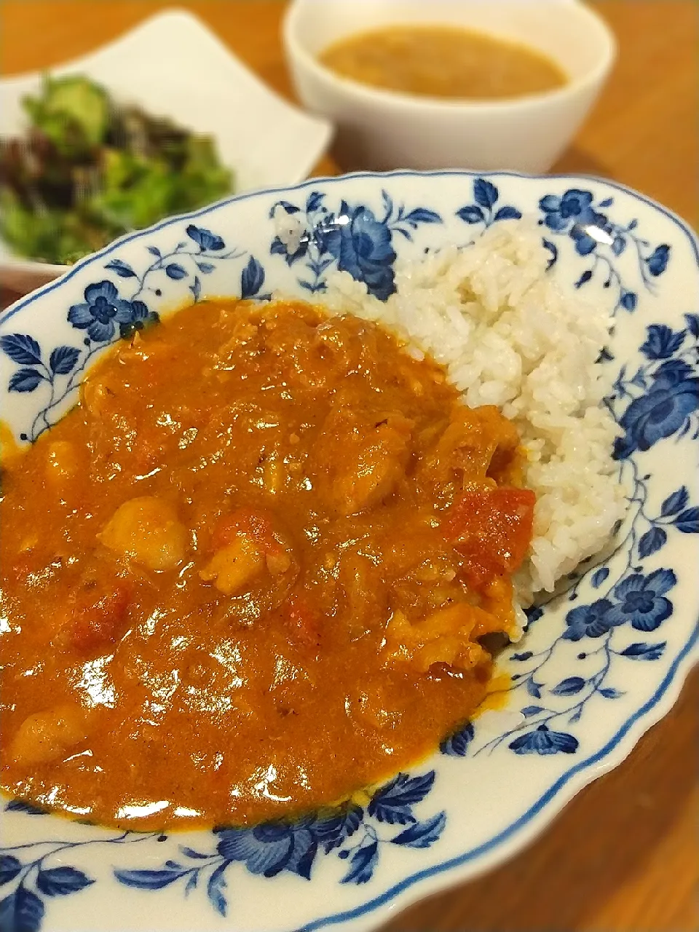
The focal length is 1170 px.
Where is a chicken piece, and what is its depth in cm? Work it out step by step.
Position in the image: (439, 638)
Opposite edges: (383, 649), (499, 628)
Span in the image = √((499 - 383)² + (649 - 628)²) = 118 px
Physical span ≈ 2.6 cm
Depth = focal length · physical span / span in the image = 1170 · 2.6 / 118 = 25.8 cm
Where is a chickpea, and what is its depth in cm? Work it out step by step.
Position in the image: (147, 533)
Opposite edges: (109, 519), (188, 548)
Span in the image = √((188 - 109)² + (548 - 519)²) = 84 px
Physical span ≈ 1.9 cm
Depth = focal length · physical span / span in the image = 1170 · 1.9 / 84 = 26.5 cm
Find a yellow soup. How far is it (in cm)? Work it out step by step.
Position in the image: (443, 62)
Opposite edges: (322, 53), (566, 76)
Span in the image = √((566 - 322)² + (76 - 53)²) = 245 px
Physical span ≈ 9.7 cm
Depth = focal length · physical span / span in the image = 1170 · 9.7 / 245 = 46.3 cm
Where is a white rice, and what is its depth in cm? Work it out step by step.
Position in the image: (516, 376)
Opposite edges: (446, 248), (606, 539)
Span in the image = √((606 - 446)² + (539 - 248)²) = 332 px
Physical span ≈ 8.6 cm
Depth = focal length · physical span / span in the image = 1170 · 8.6 / 332 = 30.3 cm
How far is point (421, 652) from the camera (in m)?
0.26
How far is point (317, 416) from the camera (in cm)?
29.2
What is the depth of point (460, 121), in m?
0.40
